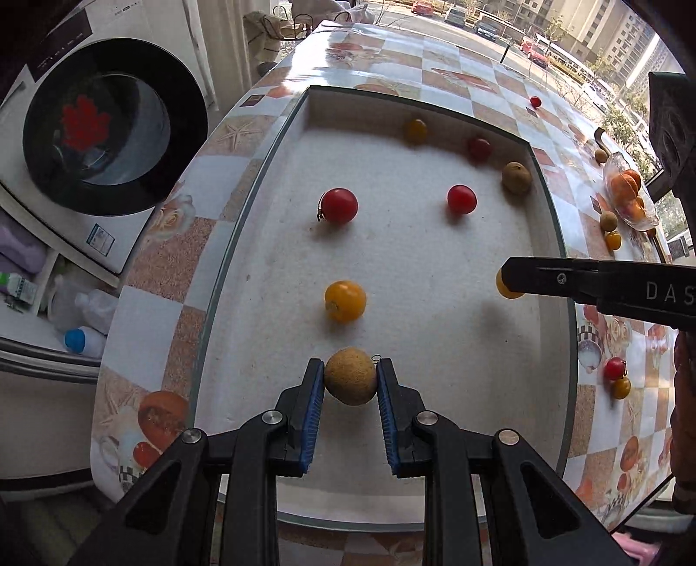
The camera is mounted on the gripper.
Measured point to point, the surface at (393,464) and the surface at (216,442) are 6 centimetres apart.
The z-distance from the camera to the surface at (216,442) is 7 centimetres.
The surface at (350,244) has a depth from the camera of 16 centimetres.
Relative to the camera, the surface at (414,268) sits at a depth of 16 centimetres.
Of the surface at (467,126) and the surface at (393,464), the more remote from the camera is the surface at (467,126).
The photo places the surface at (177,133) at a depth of 38 centimetres.
